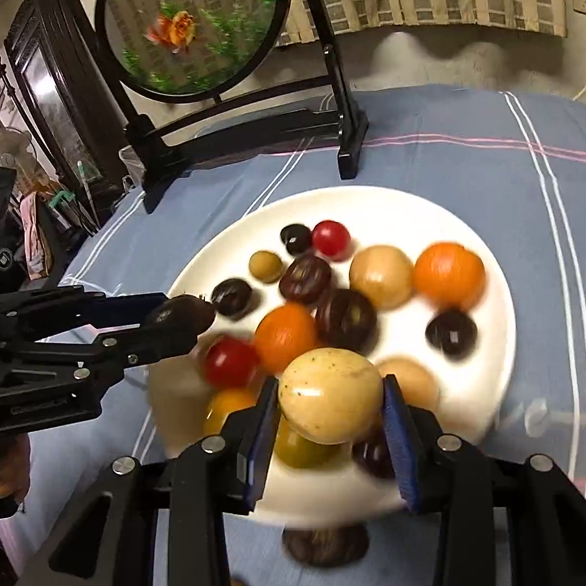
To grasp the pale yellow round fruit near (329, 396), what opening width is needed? 4 cm
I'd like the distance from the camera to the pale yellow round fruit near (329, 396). 10 cm
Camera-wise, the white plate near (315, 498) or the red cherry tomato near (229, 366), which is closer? The white plate
